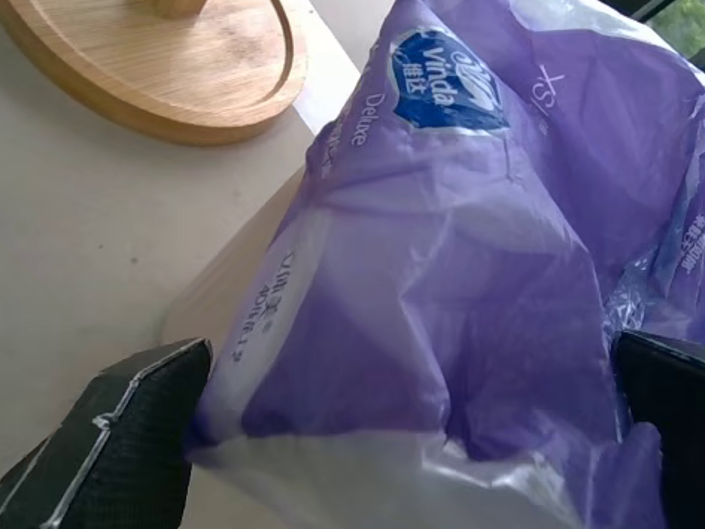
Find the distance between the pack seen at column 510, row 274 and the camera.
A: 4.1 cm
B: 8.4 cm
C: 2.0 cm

B: 8.4 cm

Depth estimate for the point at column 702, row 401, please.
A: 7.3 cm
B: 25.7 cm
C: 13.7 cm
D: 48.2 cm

A: 7.3 cm

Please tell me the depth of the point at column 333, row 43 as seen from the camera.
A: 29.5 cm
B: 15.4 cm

A: 29.5 cm

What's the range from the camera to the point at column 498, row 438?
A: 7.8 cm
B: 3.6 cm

A: 7.8 cm

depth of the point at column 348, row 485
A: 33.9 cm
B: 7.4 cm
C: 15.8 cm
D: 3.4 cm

B: 7.4 cm

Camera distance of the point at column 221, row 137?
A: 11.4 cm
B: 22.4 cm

B: 22.4 cm

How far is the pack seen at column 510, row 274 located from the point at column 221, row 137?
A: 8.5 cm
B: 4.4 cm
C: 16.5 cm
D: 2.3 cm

C: 16.5 cm

